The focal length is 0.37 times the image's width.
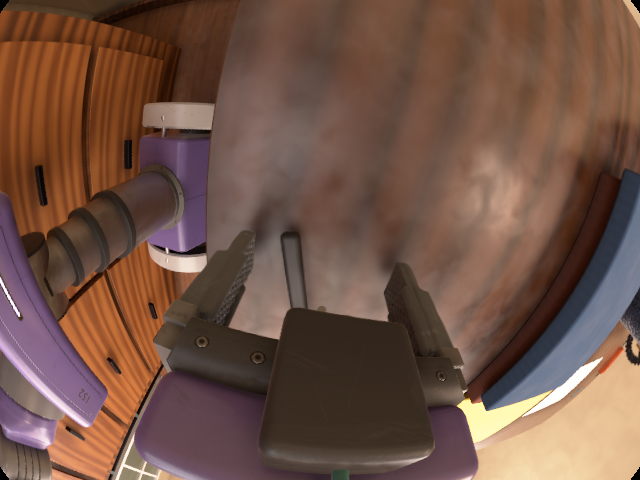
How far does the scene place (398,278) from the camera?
0.14 m

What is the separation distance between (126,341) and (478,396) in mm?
1161

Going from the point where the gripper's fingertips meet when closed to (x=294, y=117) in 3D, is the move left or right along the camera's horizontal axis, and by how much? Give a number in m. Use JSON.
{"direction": "left", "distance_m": 0.018}

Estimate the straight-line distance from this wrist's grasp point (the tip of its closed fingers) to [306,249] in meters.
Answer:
0.02

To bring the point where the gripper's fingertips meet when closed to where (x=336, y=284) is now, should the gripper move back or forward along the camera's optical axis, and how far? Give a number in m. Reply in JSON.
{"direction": "forward", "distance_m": 0.020}

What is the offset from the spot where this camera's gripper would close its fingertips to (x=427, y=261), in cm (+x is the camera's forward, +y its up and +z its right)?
(0.8, 0.0, 7.8)

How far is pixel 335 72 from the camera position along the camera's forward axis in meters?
0.11

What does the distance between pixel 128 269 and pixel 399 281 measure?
98.7 centimetres

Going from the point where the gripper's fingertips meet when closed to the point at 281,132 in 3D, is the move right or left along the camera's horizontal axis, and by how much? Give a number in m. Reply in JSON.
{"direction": "left", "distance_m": 0.026}

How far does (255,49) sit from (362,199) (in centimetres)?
11.7

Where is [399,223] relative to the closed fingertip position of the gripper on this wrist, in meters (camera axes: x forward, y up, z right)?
(-0.005, 0.028, 0.051)

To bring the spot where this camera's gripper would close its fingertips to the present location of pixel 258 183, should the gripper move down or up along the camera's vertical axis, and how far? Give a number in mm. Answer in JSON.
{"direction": "up", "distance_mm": 53}

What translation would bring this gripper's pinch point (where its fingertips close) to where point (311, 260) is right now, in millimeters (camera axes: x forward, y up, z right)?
(11, 2, -9)

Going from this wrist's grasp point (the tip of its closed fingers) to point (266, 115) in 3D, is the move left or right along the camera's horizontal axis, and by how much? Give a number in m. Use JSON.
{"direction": "left", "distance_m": 0.034}

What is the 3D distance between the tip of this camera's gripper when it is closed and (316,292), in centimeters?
3.5

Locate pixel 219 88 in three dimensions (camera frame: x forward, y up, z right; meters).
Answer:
(0.117, 0.094, -0.062)

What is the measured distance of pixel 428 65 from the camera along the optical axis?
0.10 m

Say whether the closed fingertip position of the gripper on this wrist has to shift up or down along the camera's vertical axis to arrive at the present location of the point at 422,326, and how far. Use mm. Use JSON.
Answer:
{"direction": "down", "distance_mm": 25}

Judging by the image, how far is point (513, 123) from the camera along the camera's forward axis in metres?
0.11

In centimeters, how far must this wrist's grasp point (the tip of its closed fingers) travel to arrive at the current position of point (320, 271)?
1.7
